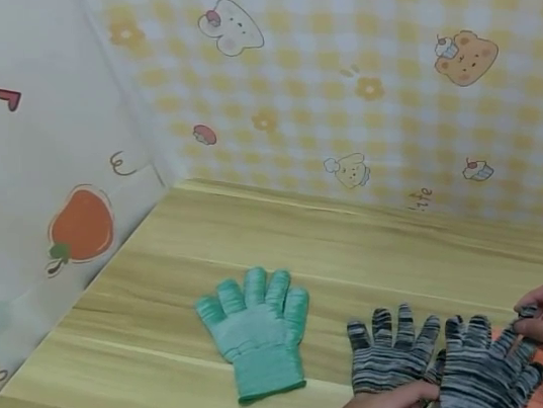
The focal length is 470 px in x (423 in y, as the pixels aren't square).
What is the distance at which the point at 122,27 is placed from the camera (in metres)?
0.60

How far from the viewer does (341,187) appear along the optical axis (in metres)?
0.70

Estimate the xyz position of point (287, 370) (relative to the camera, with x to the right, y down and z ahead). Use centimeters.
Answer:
(1.8, 20.0, 52.1)

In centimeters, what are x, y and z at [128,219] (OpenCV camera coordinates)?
(-18.9, 2.3, 72.9)

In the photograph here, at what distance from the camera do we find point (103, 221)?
2.265 ft

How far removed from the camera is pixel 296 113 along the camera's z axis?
0.61 meters

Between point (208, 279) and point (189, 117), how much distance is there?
24.6 cm

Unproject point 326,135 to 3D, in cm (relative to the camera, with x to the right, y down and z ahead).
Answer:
(7.1, -10.0, 62.7)

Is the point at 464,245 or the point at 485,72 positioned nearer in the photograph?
the point at 485,72

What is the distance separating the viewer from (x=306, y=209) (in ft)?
2.34

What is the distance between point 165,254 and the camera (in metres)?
0.69

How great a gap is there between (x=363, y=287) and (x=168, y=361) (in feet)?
0.78

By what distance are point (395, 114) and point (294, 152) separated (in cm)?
16.7

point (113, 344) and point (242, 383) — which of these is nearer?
point (242, 383)

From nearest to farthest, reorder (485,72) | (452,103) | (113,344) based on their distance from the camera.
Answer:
(485,72) → (452,103) → (113,344)

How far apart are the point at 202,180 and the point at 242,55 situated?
10.61 inches

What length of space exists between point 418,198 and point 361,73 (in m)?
0.23

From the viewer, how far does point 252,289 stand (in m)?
0.62

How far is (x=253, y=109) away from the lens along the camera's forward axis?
637 mm

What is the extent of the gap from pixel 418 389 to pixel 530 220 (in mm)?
357

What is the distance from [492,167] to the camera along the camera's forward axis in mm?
560

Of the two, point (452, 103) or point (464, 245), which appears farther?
point (464, 245)

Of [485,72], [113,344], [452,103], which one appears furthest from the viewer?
[113,344]
